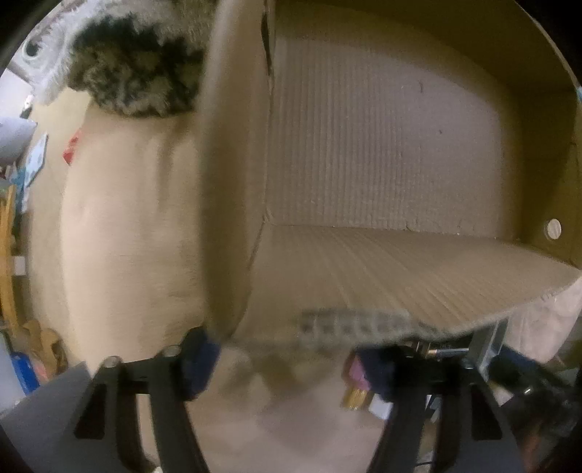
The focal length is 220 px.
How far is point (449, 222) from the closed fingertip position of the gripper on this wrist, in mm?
127

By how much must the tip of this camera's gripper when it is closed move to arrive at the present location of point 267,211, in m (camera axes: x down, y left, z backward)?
(-0.054, 0.011, 0.008)

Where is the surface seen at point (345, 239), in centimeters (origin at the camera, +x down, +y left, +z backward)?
(-0.3, -2.6, -10.2)

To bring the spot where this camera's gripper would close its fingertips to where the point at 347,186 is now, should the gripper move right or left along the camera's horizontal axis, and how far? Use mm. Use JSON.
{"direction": "right", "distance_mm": 34}

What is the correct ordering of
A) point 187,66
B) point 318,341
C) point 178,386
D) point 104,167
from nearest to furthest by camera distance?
point 318,341 → point 178,386 → point 187,66 → point 104,167

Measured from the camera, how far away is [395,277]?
6.3 centimetres

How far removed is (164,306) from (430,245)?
0.15 meters

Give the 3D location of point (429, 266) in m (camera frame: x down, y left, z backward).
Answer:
(0.007, -0.053, -0.073)

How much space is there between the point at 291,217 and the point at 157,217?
0.264ft

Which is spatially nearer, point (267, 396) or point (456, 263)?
point (456, 263)

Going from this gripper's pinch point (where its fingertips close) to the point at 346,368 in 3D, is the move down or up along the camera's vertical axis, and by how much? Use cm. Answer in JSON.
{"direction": "down", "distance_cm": 3.9}

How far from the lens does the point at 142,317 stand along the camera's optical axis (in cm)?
11.5

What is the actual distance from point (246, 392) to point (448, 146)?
0.22 metres

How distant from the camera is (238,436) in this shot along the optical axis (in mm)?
113

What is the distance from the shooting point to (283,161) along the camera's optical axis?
0.393 feet

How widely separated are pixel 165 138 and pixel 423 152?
172 mm

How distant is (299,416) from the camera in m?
0.12

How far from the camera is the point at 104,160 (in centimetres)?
11.8

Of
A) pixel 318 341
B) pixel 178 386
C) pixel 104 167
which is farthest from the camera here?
pixel 104 167

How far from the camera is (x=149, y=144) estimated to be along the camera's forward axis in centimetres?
11.9

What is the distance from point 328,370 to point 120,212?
167mm

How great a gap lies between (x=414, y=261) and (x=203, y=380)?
0.325 ft

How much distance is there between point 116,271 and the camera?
4.53 inches

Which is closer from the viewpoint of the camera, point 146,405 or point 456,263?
point 456,263

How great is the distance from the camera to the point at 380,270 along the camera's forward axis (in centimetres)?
6.8

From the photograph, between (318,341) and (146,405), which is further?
(146,405)

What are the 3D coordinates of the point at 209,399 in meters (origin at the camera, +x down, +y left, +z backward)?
(0.098, 0.051, -0.114)
